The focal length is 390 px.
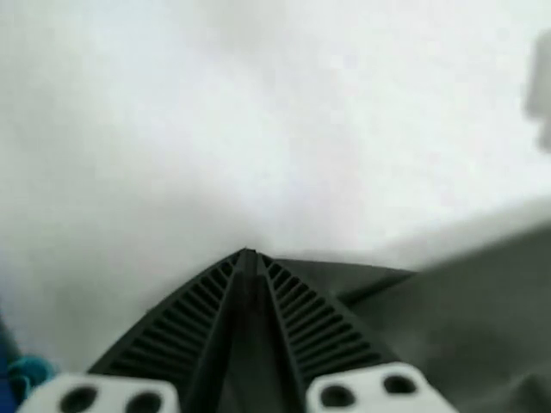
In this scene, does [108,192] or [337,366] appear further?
[108,192]

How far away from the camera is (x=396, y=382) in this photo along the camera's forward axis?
78 millimetres

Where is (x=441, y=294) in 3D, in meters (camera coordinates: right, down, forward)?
(0.051, 0.027, 0.120)

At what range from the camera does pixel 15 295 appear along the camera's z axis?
0.13 meters

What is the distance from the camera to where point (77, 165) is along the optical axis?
117mm

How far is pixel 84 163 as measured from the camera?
116 mm

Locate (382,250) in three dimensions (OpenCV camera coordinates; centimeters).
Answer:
(3.3, 1.3, 11.9)

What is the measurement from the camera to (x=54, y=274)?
12.6 cm

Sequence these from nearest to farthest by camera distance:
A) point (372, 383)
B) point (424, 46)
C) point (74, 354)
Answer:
point (372, 383), point (424, 46), point (74, 354)

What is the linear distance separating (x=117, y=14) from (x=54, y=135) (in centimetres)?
3.9

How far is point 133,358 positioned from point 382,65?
0.10 metres

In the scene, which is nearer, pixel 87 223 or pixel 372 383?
pixel 372 383

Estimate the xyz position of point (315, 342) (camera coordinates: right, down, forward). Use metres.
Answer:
(0.009, 0.031, 0.089)

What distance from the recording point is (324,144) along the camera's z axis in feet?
0.37

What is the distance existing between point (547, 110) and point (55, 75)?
0.14m

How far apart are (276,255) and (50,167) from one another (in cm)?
7.3

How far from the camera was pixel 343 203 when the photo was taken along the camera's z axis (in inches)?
4.55

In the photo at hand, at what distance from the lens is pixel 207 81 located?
0.358 feet

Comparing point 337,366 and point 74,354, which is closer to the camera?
point 337,366

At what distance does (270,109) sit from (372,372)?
72mm

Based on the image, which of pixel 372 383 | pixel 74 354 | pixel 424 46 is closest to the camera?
pixel 372 383

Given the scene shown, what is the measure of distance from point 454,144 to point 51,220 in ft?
0.40

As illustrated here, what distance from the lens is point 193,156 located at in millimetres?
114
